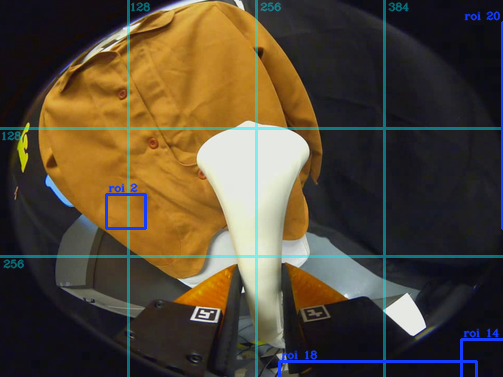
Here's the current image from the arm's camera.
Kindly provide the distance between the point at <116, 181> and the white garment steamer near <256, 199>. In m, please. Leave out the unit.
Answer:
0.216
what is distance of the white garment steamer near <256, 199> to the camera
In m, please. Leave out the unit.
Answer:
0.124
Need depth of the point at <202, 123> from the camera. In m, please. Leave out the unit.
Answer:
0.194
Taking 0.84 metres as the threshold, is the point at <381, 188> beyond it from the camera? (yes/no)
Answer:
No.
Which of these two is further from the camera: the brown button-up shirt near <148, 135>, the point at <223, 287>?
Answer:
brown button-up shirt near <148, 135>
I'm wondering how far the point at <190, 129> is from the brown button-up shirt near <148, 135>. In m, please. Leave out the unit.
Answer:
0.058
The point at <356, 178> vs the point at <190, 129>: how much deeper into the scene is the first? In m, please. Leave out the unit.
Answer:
0.385
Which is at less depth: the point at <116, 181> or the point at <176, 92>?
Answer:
point at <176, 92>
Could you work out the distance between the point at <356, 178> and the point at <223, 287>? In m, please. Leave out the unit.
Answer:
0.654
